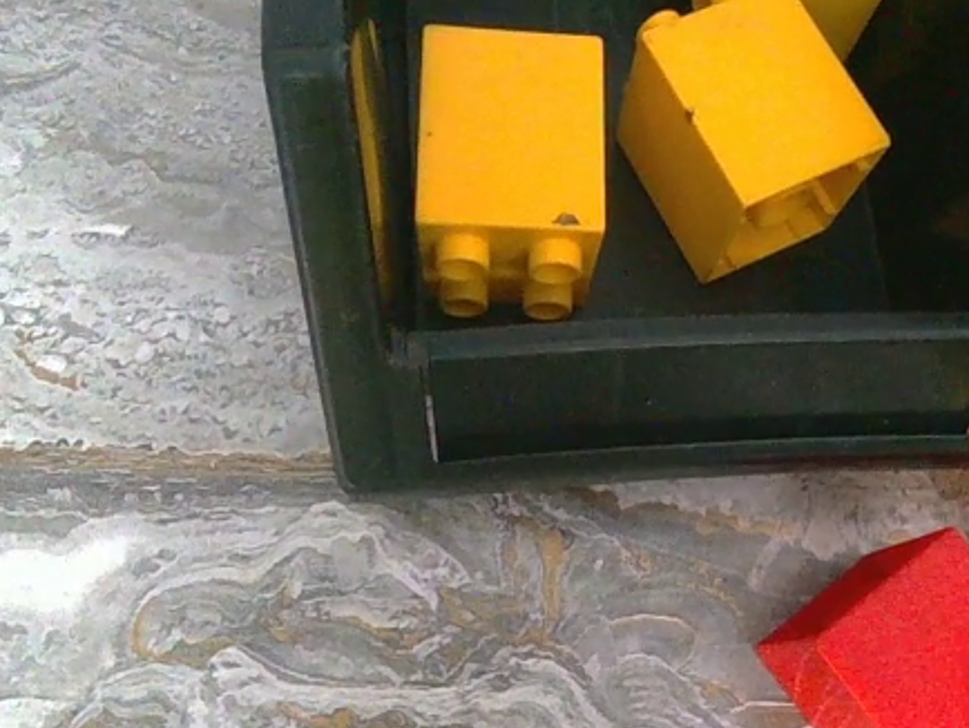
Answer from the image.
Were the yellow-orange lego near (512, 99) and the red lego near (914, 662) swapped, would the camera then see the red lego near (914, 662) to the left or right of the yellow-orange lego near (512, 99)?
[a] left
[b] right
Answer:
a
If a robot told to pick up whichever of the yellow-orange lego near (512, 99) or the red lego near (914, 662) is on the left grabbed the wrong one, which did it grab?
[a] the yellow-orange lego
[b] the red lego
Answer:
b
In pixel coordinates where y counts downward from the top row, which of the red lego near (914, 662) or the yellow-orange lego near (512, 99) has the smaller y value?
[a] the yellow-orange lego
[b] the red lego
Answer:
a
